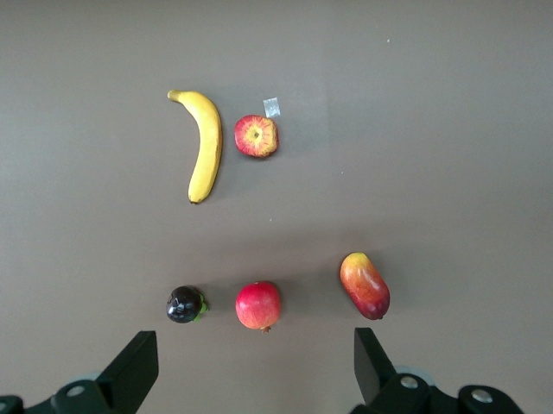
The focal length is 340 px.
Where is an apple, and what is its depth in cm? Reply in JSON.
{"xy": [256, 135], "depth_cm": 51.3}
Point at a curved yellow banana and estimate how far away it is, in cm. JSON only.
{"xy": [199, 105], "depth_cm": 53.5}
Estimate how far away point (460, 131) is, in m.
0.548
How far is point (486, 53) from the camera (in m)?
0.526
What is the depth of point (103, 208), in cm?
59.8
